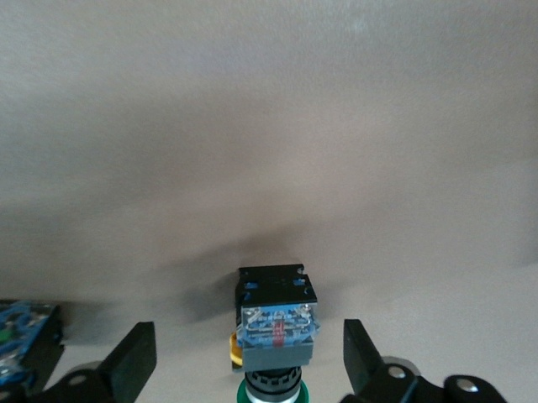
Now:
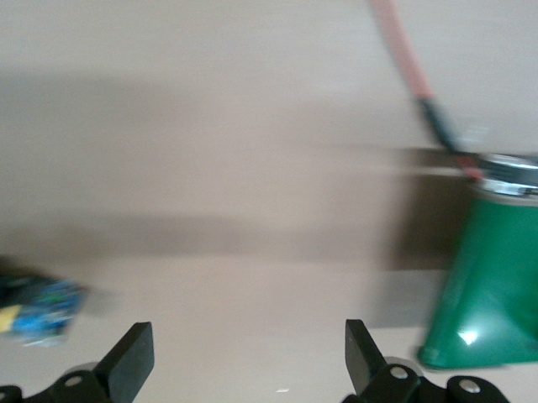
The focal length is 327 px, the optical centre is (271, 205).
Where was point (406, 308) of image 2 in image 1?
out of view
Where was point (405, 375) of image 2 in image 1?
on the gripper
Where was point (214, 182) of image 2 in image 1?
[203, 36]
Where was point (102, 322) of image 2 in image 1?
hidden
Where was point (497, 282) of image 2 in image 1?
out of view
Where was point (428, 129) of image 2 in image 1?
out of view
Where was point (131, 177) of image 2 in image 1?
[40, 73]
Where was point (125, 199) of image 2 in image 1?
[52, 124]
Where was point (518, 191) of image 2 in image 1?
out of view
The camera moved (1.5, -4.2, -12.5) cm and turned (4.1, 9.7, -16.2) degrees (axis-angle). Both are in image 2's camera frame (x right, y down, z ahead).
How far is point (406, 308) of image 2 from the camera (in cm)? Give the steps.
Same point in image 1: out of view, so can't triangulate
Depth ≈ 32.7 cm
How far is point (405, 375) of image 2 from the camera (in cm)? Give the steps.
Same point in image 1: it moves with the camera, so can't triangulate
Depth ≈ 10.2 cm
